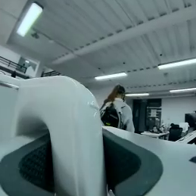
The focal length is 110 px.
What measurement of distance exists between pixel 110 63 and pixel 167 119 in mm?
3674

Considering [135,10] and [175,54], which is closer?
[135,10]

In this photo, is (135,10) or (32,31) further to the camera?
(32,31)

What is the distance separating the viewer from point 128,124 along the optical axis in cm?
132.4

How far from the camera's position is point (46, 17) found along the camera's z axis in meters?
1.89

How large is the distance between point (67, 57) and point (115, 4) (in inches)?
89.97

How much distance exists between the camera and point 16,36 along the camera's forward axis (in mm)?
2490

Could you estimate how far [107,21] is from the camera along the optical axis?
2.00 metres

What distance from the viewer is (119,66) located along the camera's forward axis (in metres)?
3.84

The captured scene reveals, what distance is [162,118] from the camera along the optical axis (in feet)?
16.78

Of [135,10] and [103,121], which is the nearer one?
[103,121]

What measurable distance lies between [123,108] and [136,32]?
5.461 feet

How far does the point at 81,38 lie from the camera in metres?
2.60

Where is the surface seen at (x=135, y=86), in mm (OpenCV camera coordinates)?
(1868, -516, 5679)

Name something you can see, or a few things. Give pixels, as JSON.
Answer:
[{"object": "handle", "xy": [70, 150]}]

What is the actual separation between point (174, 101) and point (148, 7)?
4606 millimetres

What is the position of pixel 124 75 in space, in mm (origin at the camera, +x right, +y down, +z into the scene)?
(841, -688, 3576)

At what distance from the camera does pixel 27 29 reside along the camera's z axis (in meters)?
1.74
